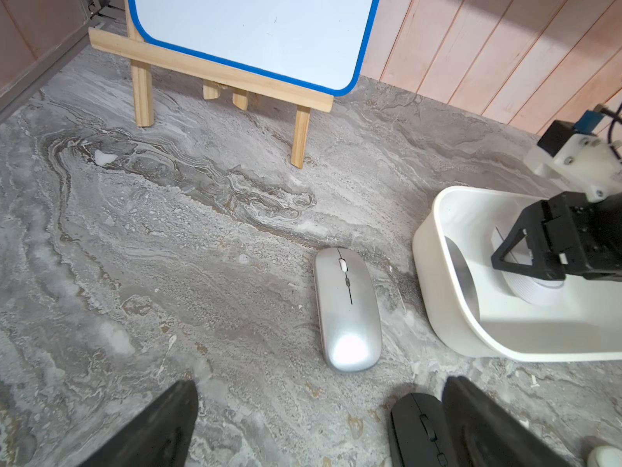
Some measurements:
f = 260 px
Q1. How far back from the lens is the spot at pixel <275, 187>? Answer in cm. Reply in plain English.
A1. The spot at pixel <275, 187> sits 30.6 centimetres from the camera.

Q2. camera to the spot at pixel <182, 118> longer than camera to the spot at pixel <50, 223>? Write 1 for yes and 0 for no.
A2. 1

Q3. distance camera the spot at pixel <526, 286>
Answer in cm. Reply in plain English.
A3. The photo places the spot at pixel <526, 286> at a depth of 26.1 centimetres.

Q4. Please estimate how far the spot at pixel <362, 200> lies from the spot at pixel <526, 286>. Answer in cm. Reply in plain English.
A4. The distance separating the spot at pixel <362, 200> and the spot at pixel <526, 286> is roughly 19.3 centimetres.

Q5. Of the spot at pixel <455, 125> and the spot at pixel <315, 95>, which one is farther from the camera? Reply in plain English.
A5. Between the spot at pixel <455, 125> and the spot at pixel <315, 95>, the one that lies farther from the camera is the spot at pixel <455, 125>.

